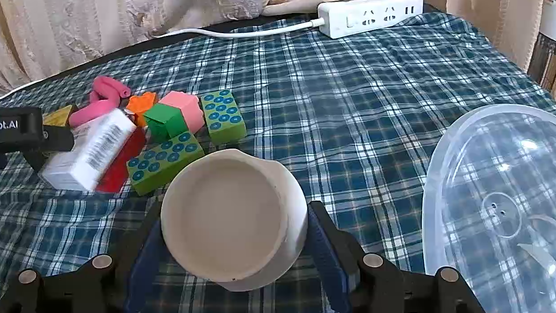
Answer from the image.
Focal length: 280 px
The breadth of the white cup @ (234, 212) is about 5.7 centimetres.
